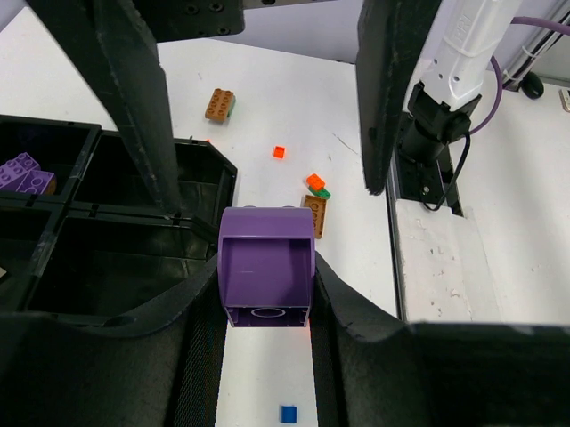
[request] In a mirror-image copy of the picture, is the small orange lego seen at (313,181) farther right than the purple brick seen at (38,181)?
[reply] No.
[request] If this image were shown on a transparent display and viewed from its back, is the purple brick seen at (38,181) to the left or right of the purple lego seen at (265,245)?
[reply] Right.
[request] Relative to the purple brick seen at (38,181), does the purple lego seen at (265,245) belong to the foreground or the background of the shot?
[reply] The foreground.
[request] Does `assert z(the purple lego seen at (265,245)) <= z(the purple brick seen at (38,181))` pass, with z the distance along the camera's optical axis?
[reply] Yes.
